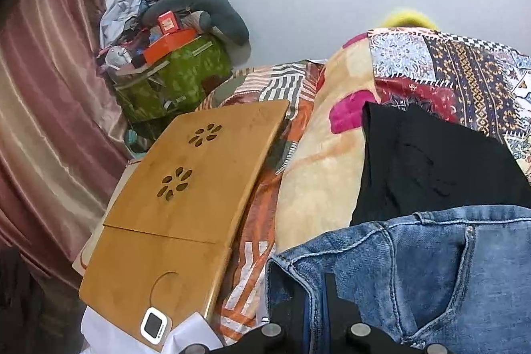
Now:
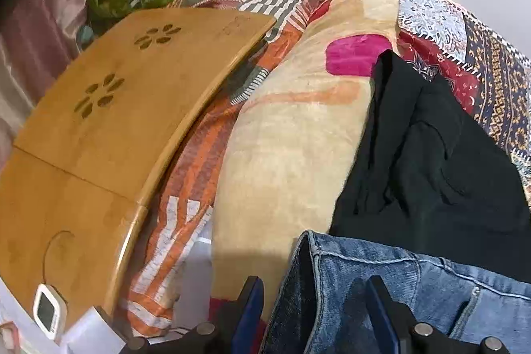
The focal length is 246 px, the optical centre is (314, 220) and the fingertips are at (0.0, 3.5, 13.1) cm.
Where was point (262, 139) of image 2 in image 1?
[298, 189]
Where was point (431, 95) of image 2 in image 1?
[404, 123]
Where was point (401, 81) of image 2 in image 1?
[379, 122]
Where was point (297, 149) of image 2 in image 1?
[320, 190]
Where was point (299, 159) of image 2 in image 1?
[322, 195]
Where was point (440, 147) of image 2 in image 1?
[422, 157]
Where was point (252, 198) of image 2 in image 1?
[296, 226]
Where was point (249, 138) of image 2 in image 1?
[289, 191]
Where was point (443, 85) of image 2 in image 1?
[414, 110]
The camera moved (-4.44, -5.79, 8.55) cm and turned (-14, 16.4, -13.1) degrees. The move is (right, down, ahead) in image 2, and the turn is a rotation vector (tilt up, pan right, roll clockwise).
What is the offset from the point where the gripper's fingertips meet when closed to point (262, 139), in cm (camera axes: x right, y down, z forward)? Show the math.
In image 1: (298, 189)
Lens distortion: too large to triangulate
Estimated depth ≈ 18.1 cm
Right of the camera ≈ -4.0 cm
Down from the camera ≈ -6.3 cm
Offset = (right, down, depth) - fingertips = (-4.0, -6.3, 18.1) - (0.0, 3.5, 13.1) = (-4.0, -9.8, 5.0) cm
Between the fingers? no
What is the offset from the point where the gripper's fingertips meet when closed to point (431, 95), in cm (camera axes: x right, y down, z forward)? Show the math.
In image 1: (404, 123)
Lens distortion: too large to triangulate
Estimated depth ≈ 21.8 cm
Right of the camera ≈ 12.5 cm
Down from the camera ≈ -13.4 cm
Offset = (right, down, depth) - fingertips = (12.5, -13.4, 21.8) - (0.0, 3.5, 13.1) = (12.5, -16.9, 8.7) cm
Between the fingers? no
